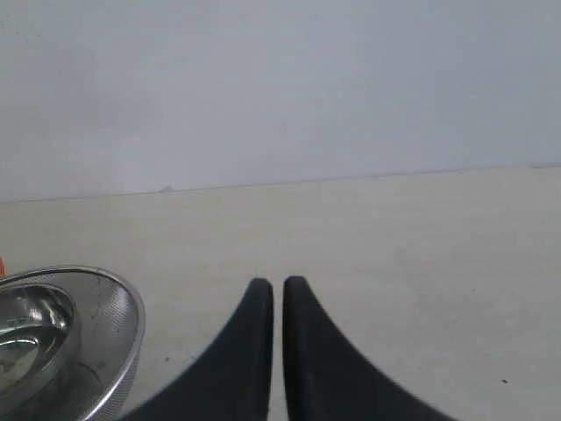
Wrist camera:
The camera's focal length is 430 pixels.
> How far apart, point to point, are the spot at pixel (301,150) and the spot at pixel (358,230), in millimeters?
181 millimeters
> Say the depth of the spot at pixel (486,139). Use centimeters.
68.6 centimeters
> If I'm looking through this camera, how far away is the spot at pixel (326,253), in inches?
21.2 inches
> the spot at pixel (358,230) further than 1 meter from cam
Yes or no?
no
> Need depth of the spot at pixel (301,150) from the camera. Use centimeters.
69.5 centimeters
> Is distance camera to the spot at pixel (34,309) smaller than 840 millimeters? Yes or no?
yes
